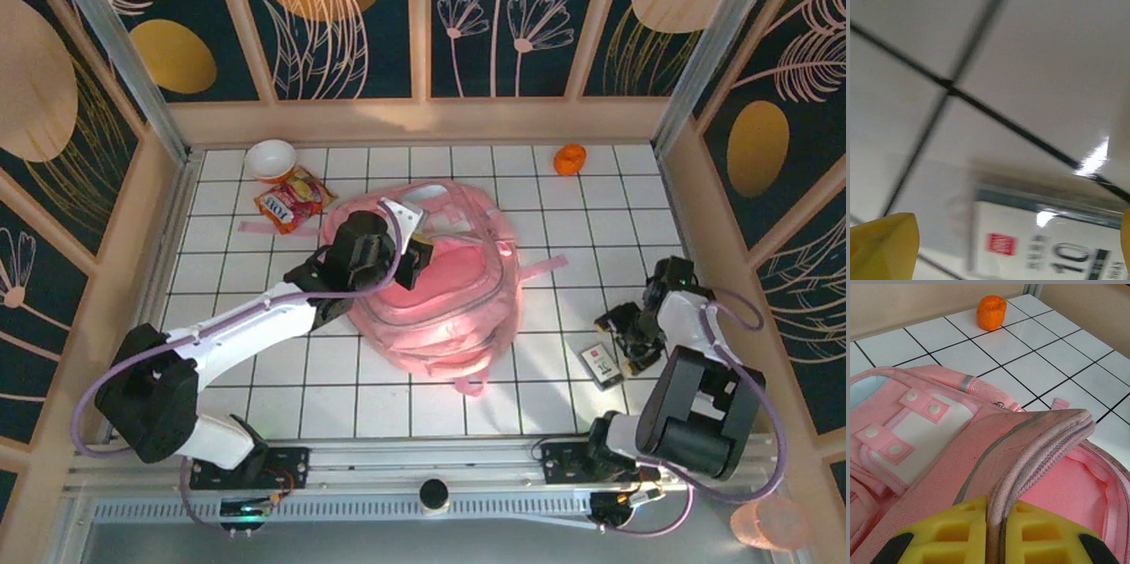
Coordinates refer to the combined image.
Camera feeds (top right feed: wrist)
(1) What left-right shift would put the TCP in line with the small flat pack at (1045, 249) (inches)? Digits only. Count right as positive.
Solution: 0.5
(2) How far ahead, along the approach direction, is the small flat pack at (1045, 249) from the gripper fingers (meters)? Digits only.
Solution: 0.017
